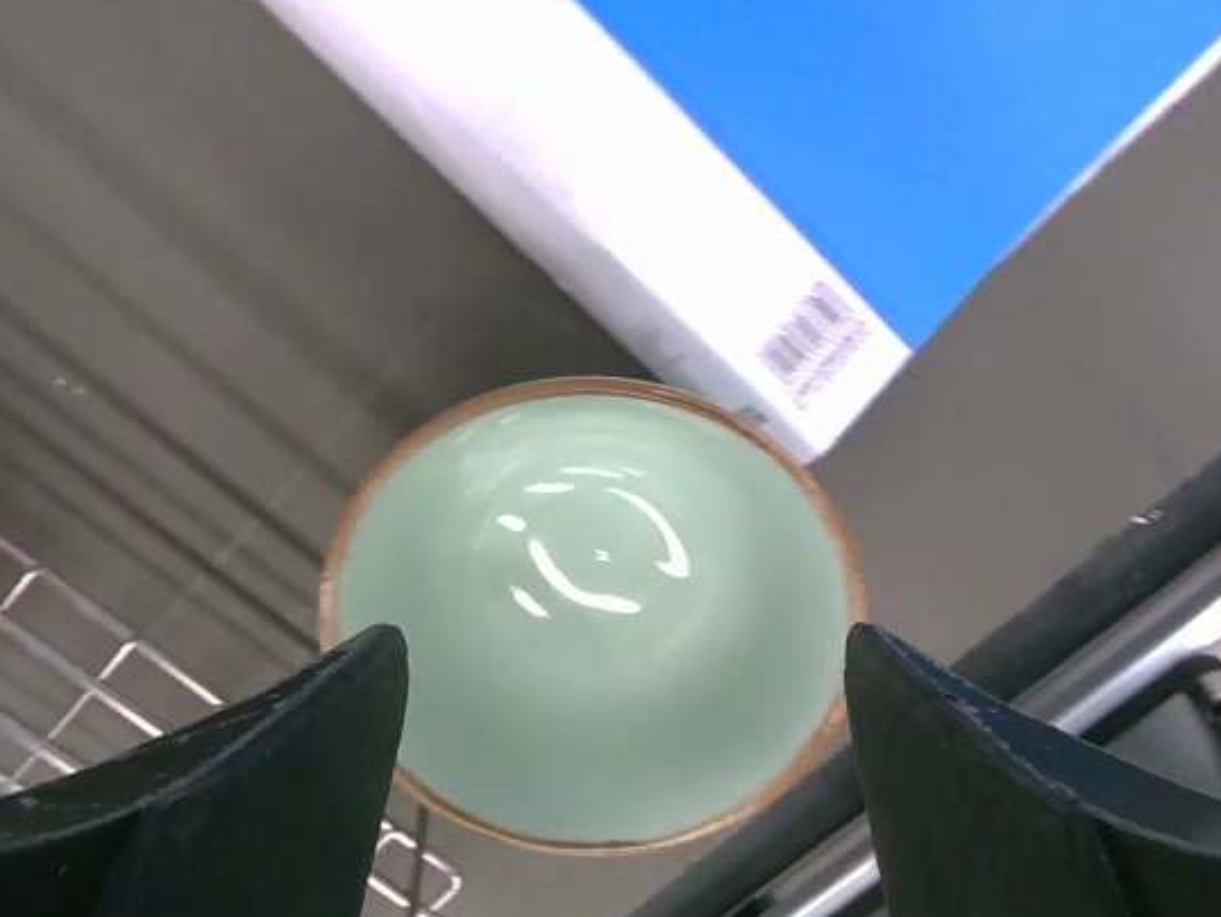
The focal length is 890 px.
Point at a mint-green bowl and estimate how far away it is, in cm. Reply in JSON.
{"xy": [593, 611], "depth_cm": 24.1}
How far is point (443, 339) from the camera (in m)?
0.234
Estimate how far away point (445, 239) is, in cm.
22.5
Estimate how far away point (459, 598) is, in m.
0.227
